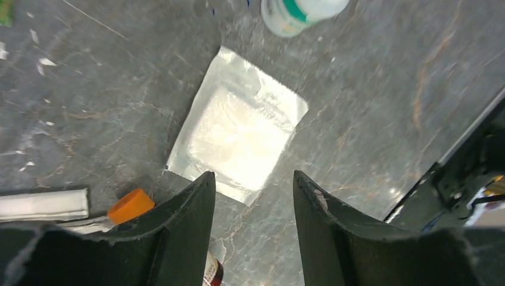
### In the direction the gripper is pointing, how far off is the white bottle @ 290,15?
11.4 centimeters

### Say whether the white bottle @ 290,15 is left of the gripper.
No

